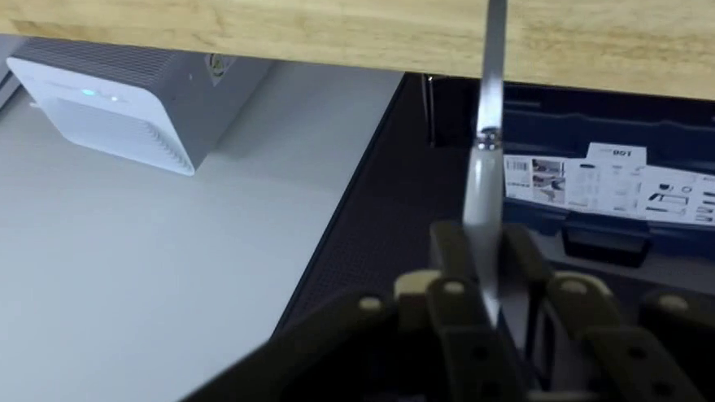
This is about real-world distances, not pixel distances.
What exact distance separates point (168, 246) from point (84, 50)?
402 mm

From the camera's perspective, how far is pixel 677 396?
87 mm

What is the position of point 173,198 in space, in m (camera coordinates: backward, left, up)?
(-1.281, 0.390, 0.006)

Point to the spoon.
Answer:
(495, 44)

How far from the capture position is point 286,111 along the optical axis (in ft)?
4.405

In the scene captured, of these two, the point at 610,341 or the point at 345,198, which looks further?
the point at 345,198

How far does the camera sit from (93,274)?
1.219 meters

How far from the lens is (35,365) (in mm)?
1133

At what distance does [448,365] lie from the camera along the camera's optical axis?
95 mm

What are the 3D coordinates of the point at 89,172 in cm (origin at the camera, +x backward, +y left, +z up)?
(-138.2, 61.0, 6.6)

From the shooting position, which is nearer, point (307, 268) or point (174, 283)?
point (307, 268)

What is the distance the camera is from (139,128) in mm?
1161

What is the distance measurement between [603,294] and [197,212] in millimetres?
1185

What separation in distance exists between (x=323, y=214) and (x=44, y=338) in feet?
1.904

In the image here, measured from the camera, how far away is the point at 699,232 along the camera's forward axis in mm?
825

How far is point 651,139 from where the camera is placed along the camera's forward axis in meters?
0.726

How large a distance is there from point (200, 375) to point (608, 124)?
2.561 ft
